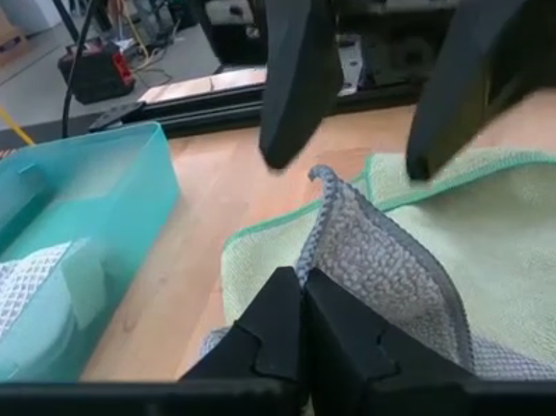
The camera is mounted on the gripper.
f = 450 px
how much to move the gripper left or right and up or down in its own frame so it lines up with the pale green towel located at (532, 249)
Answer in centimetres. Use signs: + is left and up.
-13.5, -4.4
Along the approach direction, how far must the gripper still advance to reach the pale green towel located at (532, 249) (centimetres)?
12.1
